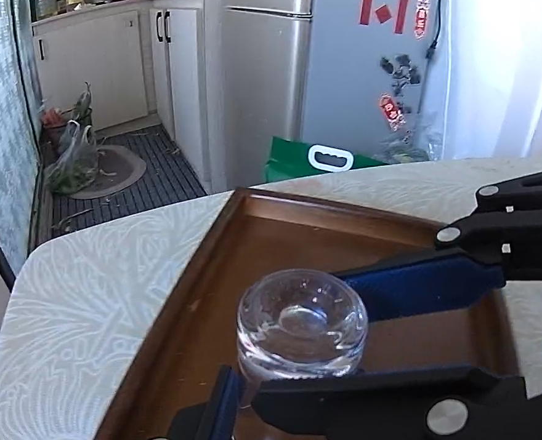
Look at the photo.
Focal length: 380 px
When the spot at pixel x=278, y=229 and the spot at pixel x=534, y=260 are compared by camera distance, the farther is the spot at pixel x=278, y=229.
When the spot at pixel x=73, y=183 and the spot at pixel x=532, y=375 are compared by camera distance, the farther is the spot at pixel x=73, y=183.
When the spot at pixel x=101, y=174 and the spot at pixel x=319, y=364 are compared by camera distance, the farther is the spot at pixel x=101, y=174.
